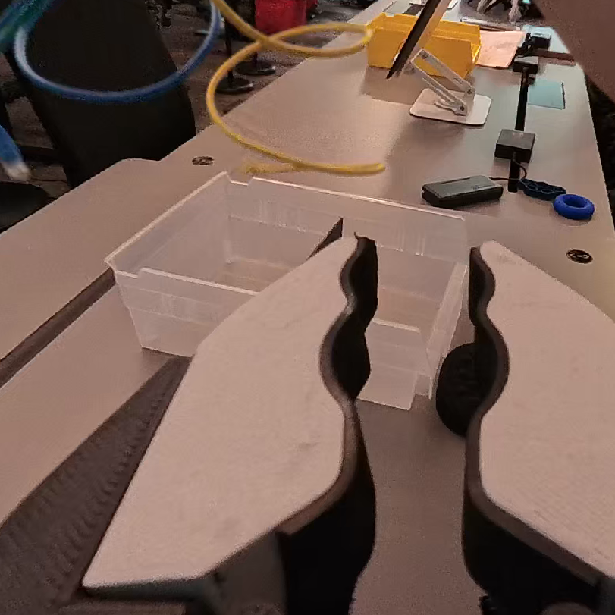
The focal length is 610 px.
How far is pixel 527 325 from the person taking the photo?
0.095 metres

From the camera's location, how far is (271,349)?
0.323ft

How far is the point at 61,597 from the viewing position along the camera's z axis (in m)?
0.070

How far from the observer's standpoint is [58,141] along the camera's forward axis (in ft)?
3.532

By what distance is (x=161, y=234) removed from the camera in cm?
62.3

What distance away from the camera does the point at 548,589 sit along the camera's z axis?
0.210 ft

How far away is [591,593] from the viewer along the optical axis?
5.9cm
